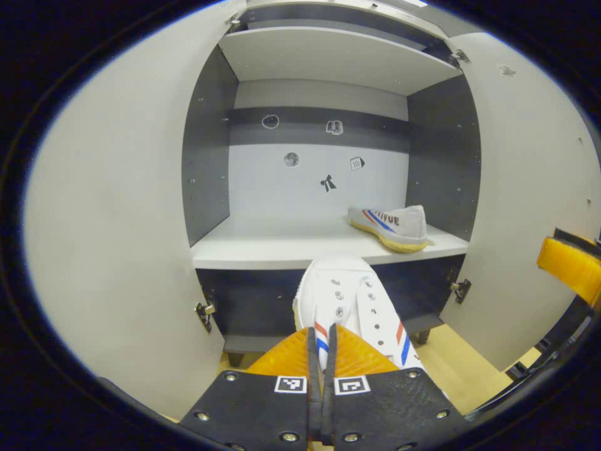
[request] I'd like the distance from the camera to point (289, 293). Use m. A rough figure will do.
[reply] Its depth is about 0.47 meters.
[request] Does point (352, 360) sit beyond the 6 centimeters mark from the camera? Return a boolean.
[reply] True
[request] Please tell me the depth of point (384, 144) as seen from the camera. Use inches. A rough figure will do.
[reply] Roughly 22 inches.
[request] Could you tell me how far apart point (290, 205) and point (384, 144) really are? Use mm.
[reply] That's roughly 372 millimeters.
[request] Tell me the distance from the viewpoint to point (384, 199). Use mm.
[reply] Estimated at 625 millimeters.
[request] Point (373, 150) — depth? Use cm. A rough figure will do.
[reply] Somewhere near 56 centimeters.
